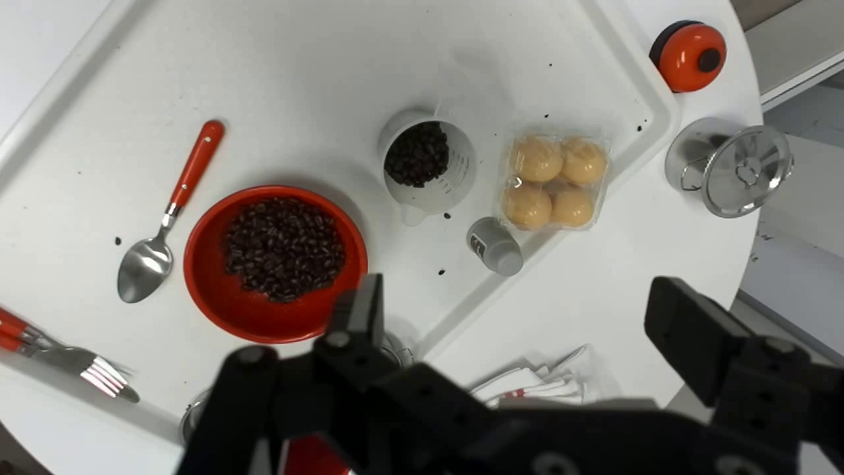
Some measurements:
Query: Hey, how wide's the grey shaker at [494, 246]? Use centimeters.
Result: 4.3
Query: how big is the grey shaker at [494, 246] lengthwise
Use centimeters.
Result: 7.4
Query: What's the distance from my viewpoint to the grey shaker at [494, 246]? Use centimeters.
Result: 50.4
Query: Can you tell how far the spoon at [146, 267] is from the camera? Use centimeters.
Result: 47.3
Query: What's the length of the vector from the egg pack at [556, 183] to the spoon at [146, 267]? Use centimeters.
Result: 41.9
